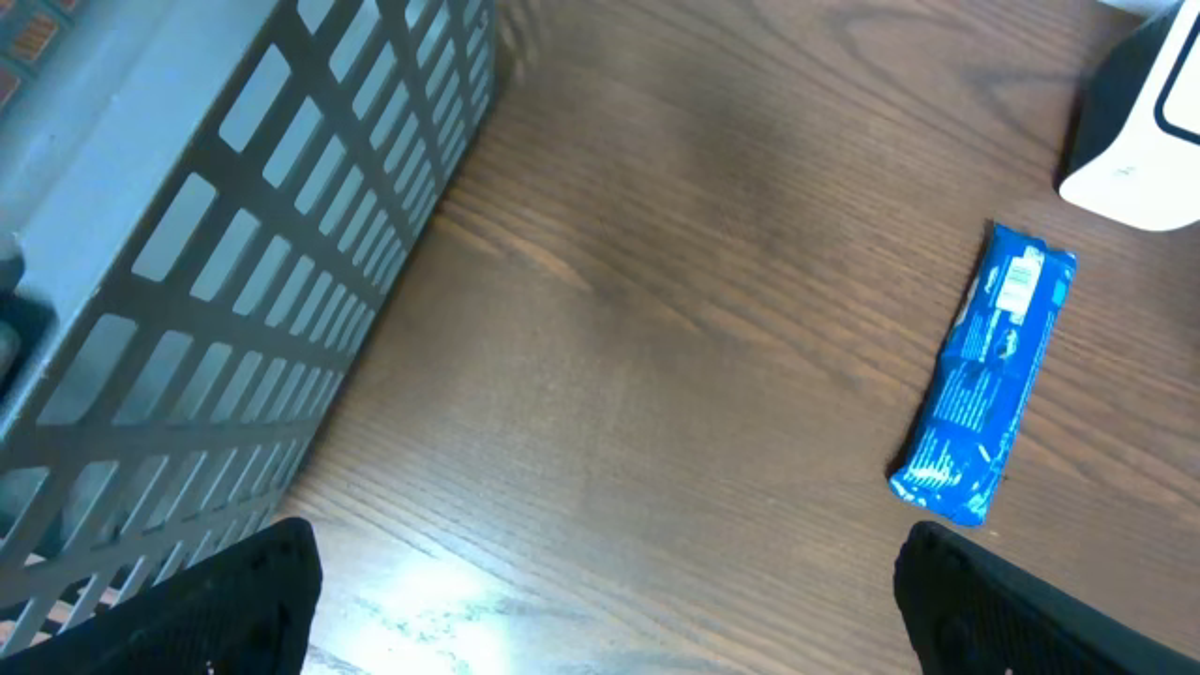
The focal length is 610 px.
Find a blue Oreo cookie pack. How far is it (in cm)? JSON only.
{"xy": [989, 362], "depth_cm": 37.1}
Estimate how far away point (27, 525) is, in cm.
13.1
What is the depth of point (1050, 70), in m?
0.44
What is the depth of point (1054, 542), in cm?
38.4
